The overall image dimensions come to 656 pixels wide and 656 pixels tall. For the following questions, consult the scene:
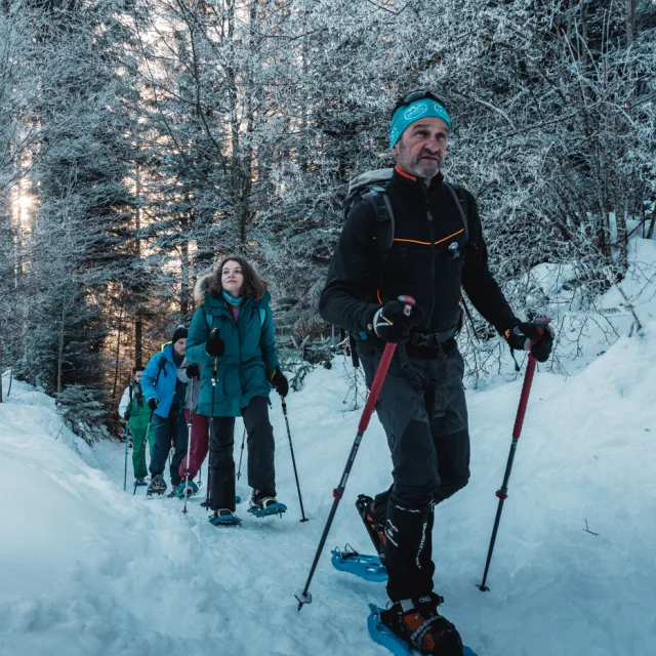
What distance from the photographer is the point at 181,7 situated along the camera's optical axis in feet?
36.9

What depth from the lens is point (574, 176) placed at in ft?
22.1

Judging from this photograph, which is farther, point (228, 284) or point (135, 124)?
point (135, 124)

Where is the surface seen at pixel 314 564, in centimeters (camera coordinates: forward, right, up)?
(288, -8, -131)

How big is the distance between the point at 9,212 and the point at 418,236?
14697 mm

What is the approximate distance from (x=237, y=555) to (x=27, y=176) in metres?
13.8

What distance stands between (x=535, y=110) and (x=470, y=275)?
14.9 ft

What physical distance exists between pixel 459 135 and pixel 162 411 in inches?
232

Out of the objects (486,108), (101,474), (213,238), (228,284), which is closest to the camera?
(228,284)

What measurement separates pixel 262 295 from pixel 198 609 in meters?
3.16

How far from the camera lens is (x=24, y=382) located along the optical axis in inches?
712

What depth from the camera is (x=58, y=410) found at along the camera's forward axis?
609 inches

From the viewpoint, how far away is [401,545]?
266 cm

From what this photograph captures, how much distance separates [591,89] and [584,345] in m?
3.08

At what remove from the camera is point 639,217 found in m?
6.90

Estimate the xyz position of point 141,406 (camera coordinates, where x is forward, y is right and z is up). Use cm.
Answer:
(1040, -373, -157)

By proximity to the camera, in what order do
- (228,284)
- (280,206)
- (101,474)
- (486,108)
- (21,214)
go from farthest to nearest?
(21,214)
(280,206)
(486,108)
(101,474)
(228,284)

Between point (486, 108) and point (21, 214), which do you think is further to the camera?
point (21, 214)

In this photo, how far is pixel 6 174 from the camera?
11930 millimetres

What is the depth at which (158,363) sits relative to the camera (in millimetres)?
8039

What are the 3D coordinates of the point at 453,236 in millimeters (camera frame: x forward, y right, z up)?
(2928, 708, 517)

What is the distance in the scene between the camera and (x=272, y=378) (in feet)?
17.0

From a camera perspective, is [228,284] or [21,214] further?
[21,214]
